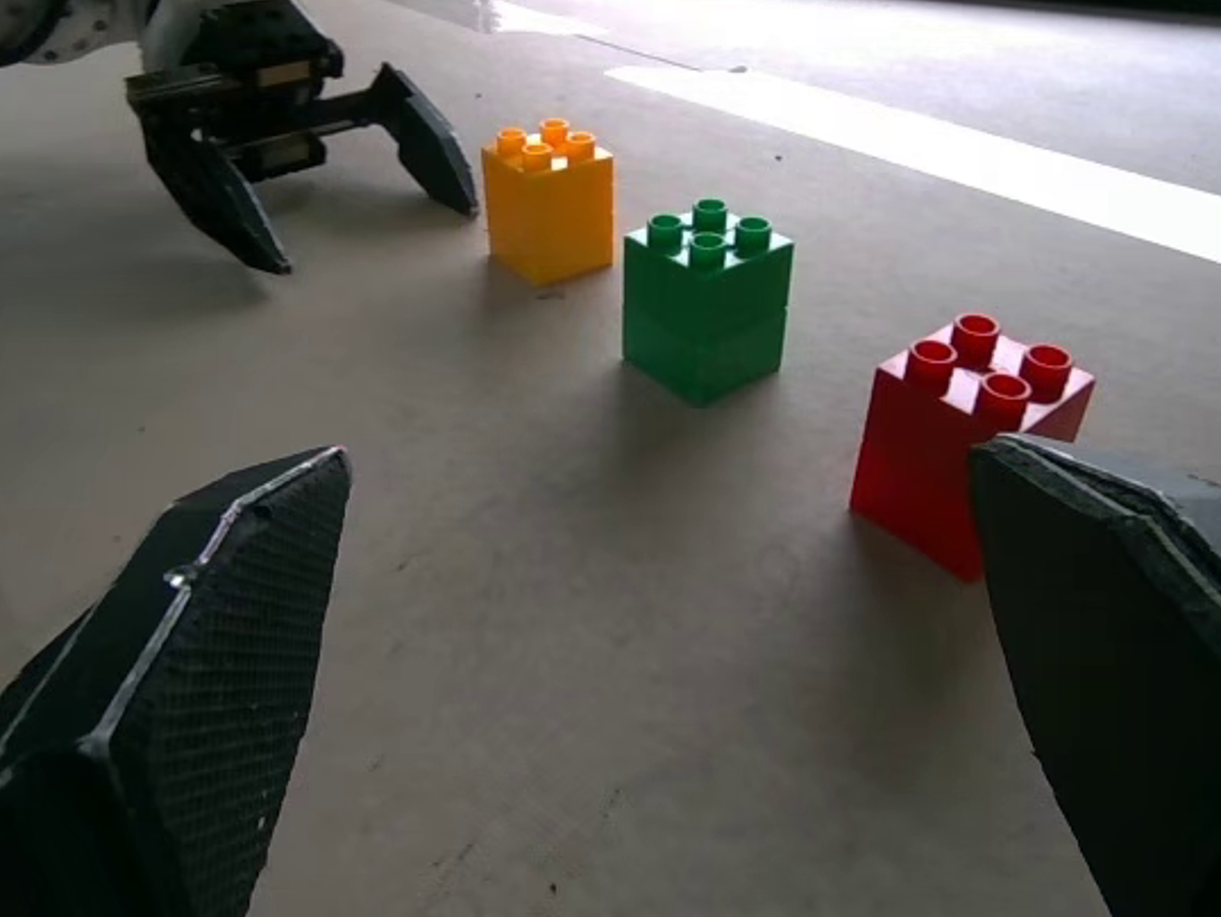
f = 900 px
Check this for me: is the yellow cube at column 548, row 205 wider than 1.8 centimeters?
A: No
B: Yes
B
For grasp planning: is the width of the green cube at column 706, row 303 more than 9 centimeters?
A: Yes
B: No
B
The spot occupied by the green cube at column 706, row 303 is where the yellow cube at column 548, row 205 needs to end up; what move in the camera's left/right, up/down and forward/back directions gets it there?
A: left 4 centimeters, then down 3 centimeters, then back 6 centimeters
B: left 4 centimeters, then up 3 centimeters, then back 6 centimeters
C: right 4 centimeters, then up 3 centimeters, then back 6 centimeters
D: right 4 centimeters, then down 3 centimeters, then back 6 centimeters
D
